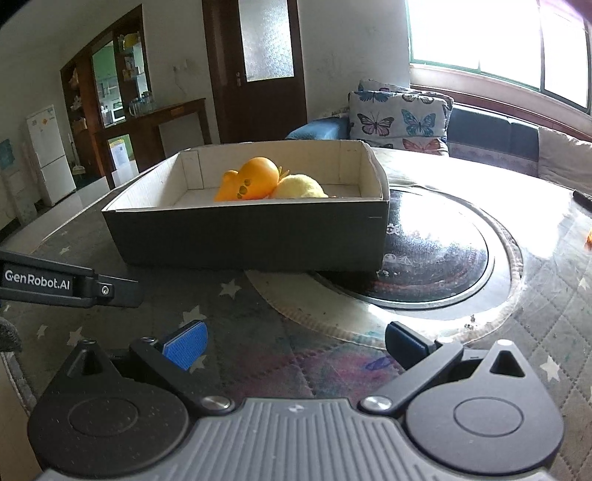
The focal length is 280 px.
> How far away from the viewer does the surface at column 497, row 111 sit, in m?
1.308 m
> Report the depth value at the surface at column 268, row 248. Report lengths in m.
0.236 m
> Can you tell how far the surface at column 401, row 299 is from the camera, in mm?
218 mm
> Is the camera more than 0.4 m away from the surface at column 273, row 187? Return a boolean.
False
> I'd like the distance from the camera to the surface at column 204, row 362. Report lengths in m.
0.181 m
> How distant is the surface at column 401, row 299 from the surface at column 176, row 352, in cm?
18.2 cm
